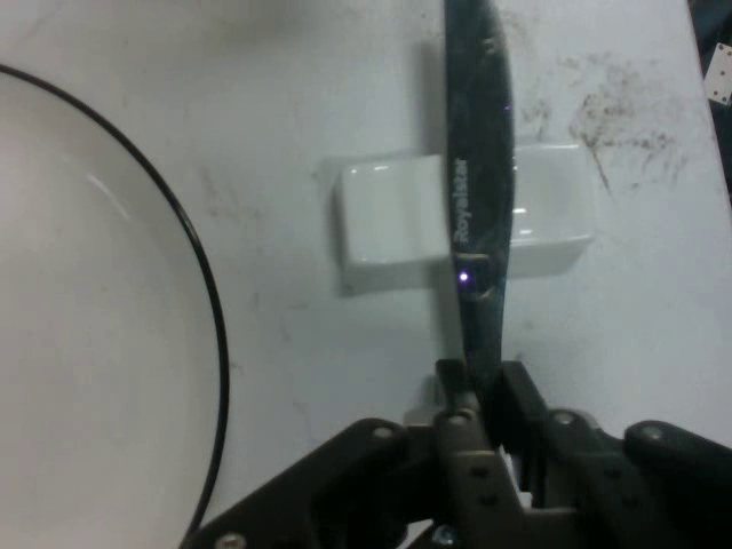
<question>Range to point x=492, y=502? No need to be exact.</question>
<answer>10 cm.</answer>
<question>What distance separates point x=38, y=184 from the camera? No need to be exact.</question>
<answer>21 cm.</answer>
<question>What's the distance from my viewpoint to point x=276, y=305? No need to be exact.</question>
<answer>21 cm.</answer>
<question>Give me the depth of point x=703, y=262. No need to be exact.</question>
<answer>21 cm.</answer>
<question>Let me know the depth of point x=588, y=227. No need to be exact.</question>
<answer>19 cm.</answer>
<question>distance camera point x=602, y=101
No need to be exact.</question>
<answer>21 cm.</answer>
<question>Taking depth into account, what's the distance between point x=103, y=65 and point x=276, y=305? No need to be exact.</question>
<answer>9 cm.</answer>
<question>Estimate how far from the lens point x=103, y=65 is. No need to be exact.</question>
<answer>21 cm.</answer>
